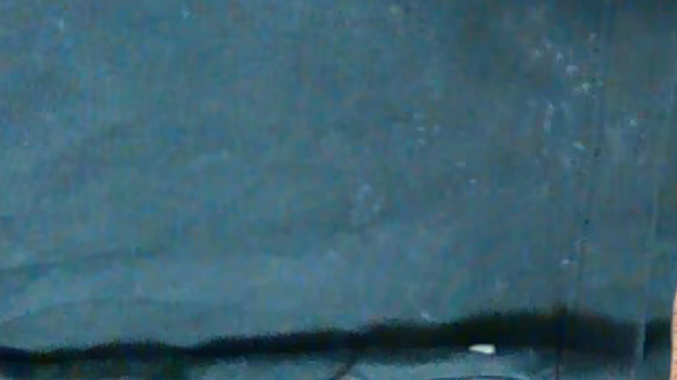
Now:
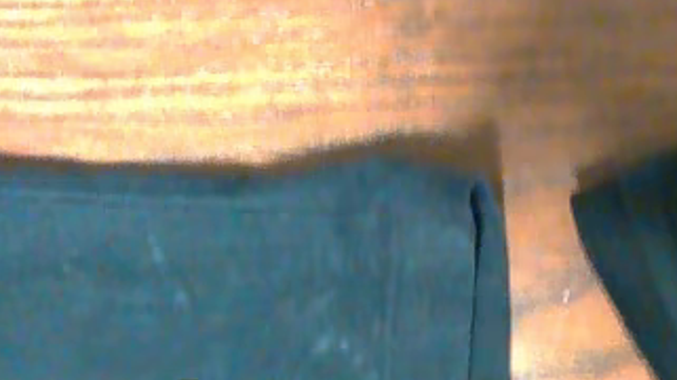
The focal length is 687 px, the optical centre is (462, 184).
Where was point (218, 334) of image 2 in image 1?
[431, 45]
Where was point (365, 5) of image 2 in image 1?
out of view
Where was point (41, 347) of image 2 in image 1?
[247, 61]
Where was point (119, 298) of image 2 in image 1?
[328, 10]
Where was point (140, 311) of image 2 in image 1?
[350, 23]
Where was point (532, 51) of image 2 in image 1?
out of view
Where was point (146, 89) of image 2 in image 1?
out of view
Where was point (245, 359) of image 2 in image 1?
[459, 69]
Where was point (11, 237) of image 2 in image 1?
out of view
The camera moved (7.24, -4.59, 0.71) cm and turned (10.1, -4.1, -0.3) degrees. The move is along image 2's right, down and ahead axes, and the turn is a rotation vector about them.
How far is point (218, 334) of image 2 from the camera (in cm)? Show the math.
Match in image 1: (431, 45)
Lens distortion: small
Without the rotation = (431, 45) rotated by (-10.1, 4.1, 0.3) degrees = (481, 168)
Parallax in x = 481 − 218 = 263 px
Pixels from centre = 481 − 462 = 19 px
Depth = (focal length × move right − pixels from centre × move ahead) ÷ parallax = (687 × 7.24 − 19 × 0.71) ÷ 263 = (4973.88 − 13.49) ÷ 263 = 4960.39 ÷ 263 = 18.9 cm
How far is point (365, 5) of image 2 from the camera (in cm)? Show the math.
Match in image 1: out of view, so can't triangulate
Depth ≈ 18.6 cm
